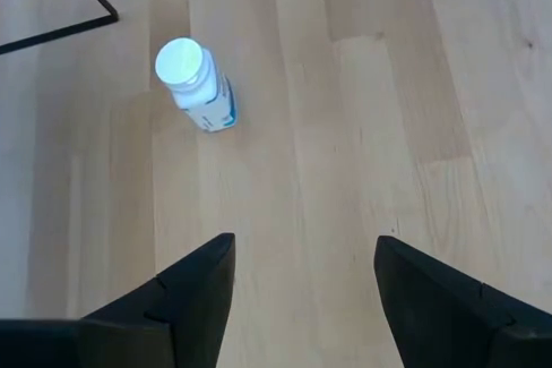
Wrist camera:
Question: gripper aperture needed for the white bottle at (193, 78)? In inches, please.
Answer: About 1.6 inches.

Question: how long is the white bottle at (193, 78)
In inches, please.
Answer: About 3.4 inches.

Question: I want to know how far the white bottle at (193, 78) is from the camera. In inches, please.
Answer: About 10.7 inches.

